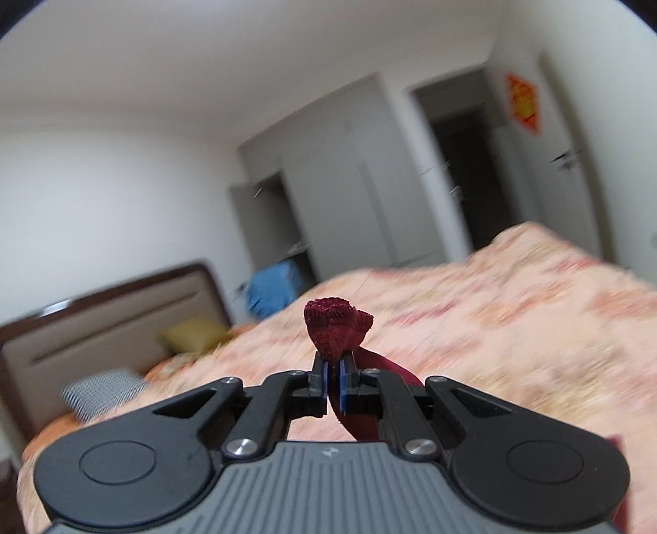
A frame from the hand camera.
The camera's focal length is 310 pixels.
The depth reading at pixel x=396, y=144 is 2.53 metres.
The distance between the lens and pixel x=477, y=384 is 0.43 metres.
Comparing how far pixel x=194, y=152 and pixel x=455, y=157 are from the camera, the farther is pixel x=455, y=157.
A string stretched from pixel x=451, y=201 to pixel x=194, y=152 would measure 2.50 metres.
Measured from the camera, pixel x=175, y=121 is 2.43 metres away.
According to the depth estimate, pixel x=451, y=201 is 2.48 metres from the camera.
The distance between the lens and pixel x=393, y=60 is 2.29 metres.
